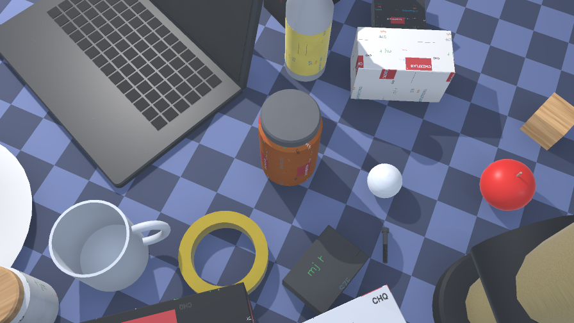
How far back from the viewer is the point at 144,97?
0.704 m

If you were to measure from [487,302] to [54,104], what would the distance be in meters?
0.587

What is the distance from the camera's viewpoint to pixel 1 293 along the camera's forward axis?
0.512m

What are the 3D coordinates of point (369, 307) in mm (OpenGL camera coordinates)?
(86, -152, -539)

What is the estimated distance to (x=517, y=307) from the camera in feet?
1.466

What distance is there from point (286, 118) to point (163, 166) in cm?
20.6

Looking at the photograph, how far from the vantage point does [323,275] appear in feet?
1.957

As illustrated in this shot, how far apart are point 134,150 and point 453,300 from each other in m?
0.429

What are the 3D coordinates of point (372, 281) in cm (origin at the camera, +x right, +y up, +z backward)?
(10.3, -14.3, -62.3)

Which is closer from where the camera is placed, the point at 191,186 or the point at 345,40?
the point at 191,186

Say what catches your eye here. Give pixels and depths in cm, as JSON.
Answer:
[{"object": "ball", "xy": [384, 181], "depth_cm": 63.0}, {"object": "jar", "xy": [289, 136], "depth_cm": 55.3}, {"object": "laptop", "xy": [132, 70], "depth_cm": 72.0}]

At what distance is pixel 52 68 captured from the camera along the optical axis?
72.1cm

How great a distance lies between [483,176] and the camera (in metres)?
0.641

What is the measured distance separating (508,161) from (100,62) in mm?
555

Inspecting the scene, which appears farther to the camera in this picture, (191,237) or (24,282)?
(191,237)

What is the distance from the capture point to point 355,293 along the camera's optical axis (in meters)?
0.617

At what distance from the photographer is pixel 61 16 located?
0.755 m

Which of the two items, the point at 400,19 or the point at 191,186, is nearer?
the point at 191,186
